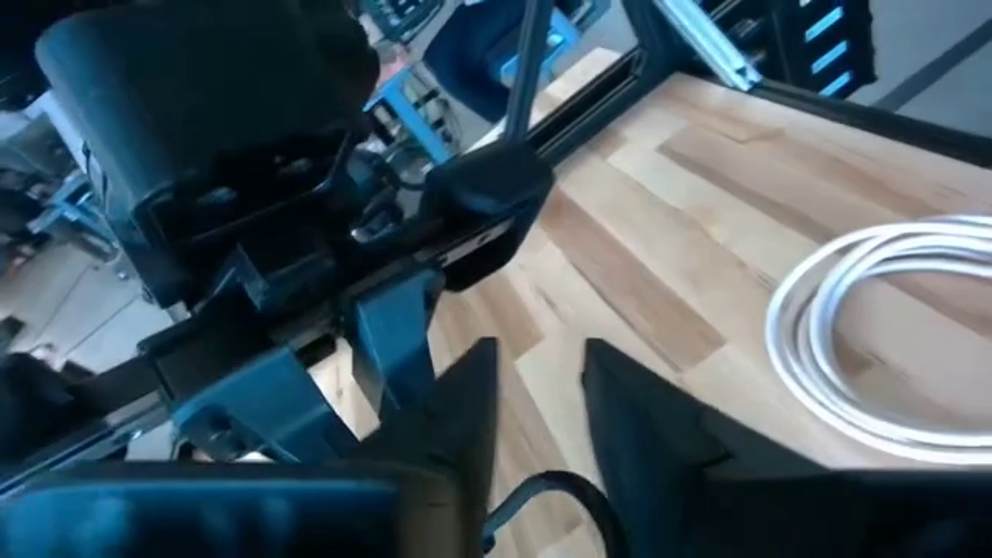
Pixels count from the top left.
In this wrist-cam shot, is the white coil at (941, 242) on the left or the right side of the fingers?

Right.

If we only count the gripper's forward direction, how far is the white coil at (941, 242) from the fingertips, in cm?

17.2 cm.

